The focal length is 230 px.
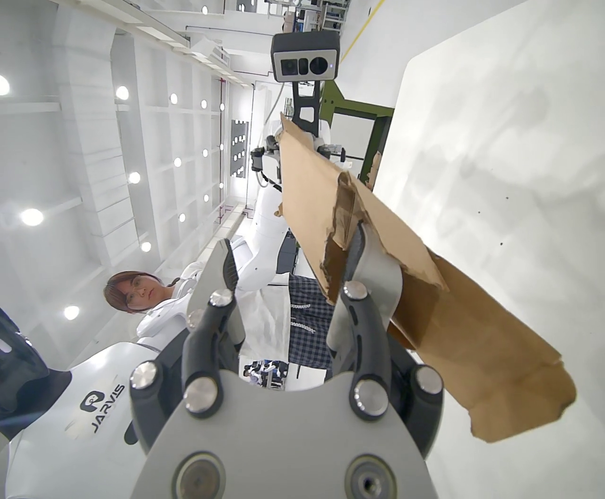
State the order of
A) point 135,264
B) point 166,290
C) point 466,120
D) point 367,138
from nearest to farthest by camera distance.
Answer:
point 466,120 < point 166,290 < point 367,138 < point 135,264

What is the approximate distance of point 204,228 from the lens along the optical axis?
6634 mm

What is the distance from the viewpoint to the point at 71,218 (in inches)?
136.71

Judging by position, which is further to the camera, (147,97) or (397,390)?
(147,97)

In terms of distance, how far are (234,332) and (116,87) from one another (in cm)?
557.8

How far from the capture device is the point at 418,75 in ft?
1.447

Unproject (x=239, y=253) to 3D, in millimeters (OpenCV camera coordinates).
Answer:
(-135, 33, 525)

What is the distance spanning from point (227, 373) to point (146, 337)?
58.6 centimetres

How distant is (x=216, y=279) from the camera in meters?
0.098

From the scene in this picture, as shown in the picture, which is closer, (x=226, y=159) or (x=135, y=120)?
(x=135, y=120)

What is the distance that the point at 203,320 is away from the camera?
0.078 metres

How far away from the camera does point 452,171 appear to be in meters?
0.329

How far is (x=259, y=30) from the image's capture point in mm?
4001

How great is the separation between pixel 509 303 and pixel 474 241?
3.37 inches

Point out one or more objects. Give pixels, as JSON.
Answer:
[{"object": "carton", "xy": [307, 199]}]

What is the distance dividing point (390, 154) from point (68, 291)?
5.019 m

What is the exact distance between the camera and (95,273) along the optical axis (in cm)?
380.7

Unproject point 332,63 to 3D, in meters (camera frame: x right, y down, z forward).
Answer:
(0.035, -0.173, 0.215)
